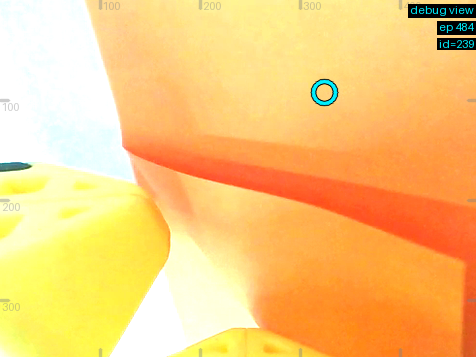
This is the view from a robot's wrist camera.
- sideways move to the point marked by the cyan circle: right: 0.012 metres
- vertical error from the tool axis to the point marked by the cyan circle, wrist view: up: 0.061 metres
